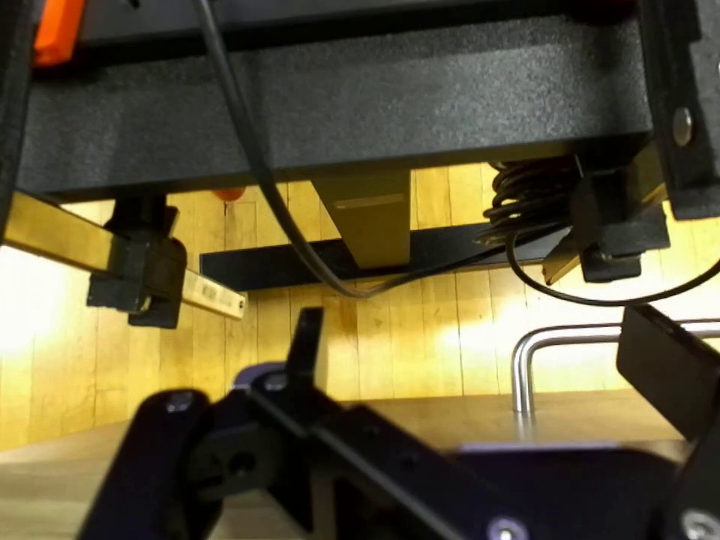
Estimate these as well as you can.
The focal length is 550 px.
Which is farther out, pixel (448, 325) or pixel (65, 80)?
Pixel (448, 325).
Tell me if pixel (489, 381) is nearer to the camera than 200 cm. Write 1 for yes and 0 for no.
1
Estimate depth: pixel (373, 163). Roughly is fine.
Approx. 17 cm.
